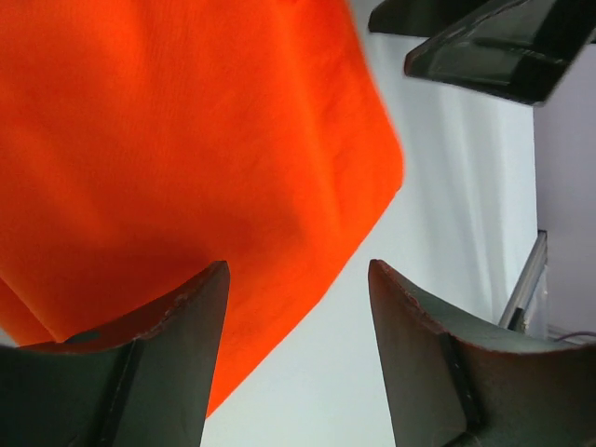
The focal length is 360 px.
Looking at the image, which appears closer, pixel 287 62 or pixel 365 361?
pixel 287 62

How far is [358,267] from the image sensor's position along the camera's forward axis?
11.10 inches

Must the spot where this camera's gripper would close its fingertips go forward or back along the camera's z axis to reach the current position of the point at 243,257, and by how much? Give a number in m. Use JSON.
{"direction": "forward", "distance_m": 0.025}

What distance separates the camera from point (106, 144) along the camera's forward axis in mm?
127

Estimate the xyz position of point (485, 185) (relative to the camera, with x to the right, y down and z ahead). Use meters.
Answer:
(0.249, -0.046, 0.475)

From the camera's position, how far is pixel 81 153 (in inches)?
4.80

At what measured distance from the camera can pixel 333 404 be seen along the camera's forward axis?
273mm

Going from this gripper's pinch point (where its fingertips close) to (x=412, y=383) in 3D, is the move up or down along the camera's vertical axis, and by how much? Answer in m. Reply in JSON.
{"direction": "down", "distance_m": 0.025}

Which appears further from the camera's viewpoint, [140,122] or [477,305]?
[477,305]

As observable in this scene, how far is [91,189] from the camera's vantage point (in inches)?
4.93

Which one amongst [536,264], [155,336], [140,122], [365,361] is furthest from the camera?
[536,264]

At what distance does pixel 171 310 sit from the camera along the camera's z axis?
9.1 cm

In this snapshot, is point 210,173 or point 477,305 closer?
point 210,173

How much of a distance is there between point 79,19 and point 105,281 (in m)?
0.09

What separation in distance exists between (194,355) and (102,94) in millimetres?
93

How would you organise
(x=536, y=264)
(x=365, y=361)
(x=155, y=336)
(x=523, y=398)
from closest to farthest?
(x=523, y=398) < (x=155, y=336) < (x=365, y=361) < (x=536, y=264)

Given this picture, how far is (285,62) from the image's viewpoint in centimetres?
17.6

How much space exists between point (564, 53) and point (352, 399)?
0.911ft

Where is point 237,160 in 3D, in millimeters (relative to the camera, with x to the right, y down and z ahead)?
(-28, -27, 165)

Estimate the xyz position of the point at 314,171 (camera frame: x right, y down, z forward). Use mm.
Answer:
(9, -26, 195)

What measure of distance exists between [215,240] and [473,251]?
0.40 meters

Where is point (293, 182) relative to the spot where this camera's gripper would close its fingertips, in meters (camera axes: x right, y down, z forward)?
(0.000, -0.038, 0.037)

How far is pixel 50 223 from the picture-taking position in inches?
4.62

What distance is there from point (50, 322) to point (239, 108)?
111 millimetres

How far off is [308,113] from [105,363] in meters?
0.16

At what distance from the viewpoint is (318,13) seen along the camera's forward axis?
0.20 metres

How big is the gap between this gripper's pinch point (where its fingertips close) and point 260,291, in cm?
4.3
